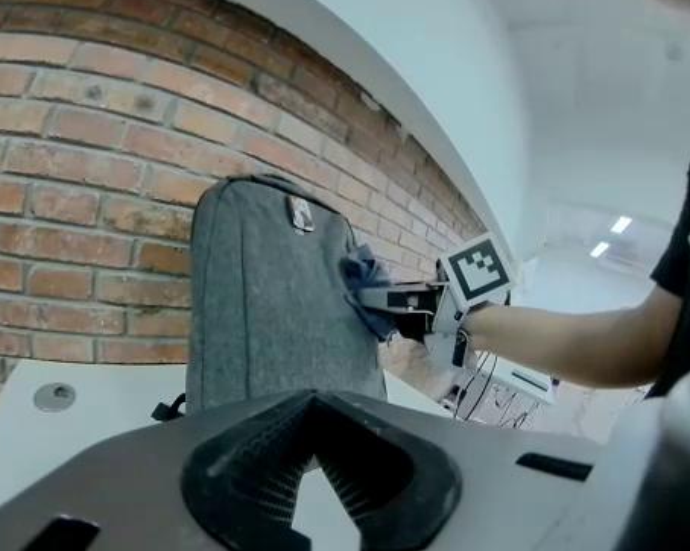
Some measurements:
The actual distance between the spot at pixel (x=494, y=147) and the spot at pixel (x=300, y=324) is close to 1.11 m.
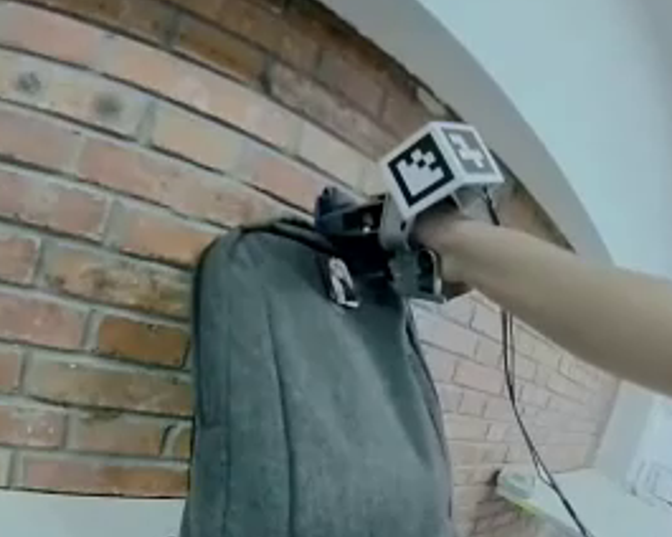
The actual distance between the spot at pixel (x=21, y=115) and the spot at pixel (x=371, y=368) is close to 0.42 m.
